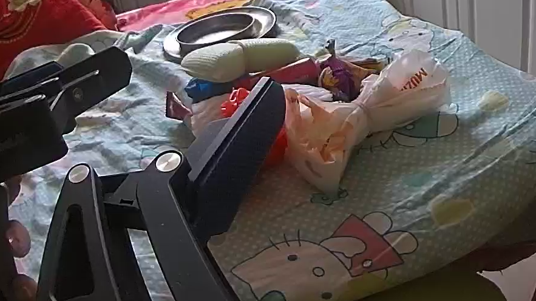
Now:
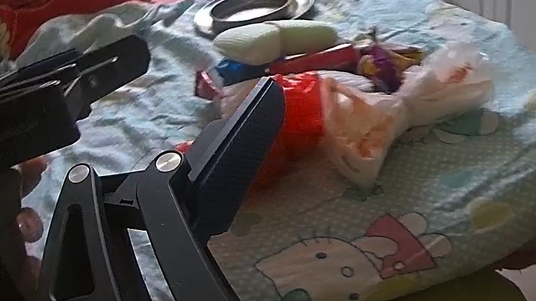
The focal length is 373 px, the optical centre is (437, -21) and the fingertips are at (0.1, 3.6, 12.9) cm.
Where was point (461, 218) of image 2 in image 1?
[424, 215]
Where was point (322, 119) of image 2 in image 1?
[285, 129]
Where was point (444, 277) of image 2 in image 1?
[412, 273]
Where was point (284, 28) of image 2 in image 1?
[248, 46]
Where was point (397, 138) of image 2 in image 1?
[358, 144]
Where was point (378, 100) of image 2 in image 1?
[336, 108]
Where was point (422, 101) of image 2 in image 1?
[379, 107]
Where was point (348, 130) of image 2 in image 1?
[309, 137]
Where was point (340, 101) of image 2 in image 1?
[300, 111]
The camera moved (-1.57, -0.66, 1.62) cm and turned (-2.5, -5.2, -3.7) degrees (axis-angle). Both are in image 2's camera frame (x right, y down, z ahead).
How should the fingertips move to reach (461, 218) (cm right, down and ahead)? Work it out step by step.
In image 1: (424, 215)
Lens distortion: large, but it has little effect on this depth
Without the rotation = (424, 215) rotated by (2.5, 5.2, 3.7) degrees = (443, 192)
Disparity in y = 192 - 218 = -26 px
Pixels from centre = 192 - (-21) = 213 px
Depth = (focal length * move down - pixels from centre * move ahead) / disparity = (373 * (-0.66) - 213 * 1.62) / (-26) = (-246.18 - 345.06) / (-26) = -591.24 / (-26) = 22.7 cm
Right of the camera ≈ 1.7 cm
Down from the camera ≈ 17.1 cm
From the fingertips = (right, down, depth) - fingertips = (1.7, 17.1, 22.7) - (0.1, 3.6, 12.9) = (1.6, 13.5, 9.8) cm
If I closed now, would that point be between the fingertips? no
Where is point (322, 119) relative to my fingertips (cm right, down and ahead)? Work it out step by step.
In image 1: (285, 129)
Lens distortion: too large to triangulate
Depth by eye ≈ 25.5 cm
Right of the camera ≈ -8.6 cm
Down from the camera ≈ 10.5 cm
From the fingertips = (right, down, depth) - fingertips = (-8.6, 10.5, 25.5) - (0.1, 3.6, 12.9) = (-8.7, 6.9, 12.6) cm
If I closed now, would that point be between the fingertips? no
